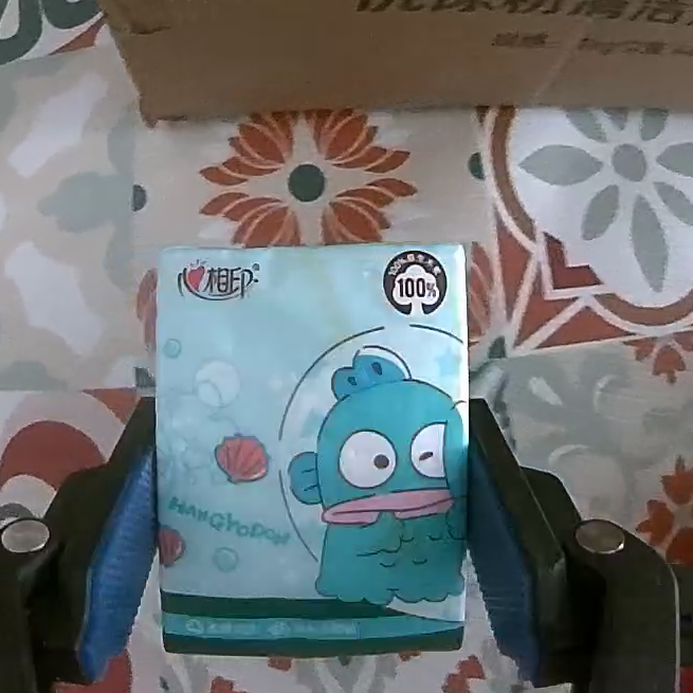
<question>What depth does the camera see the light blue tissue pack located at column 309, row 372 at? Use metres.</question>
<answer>Roughly 0.100 m.</answer>
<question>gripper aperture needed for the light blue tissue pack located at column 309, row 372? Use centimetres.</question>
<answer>4.9 cm, roughly.</answer>
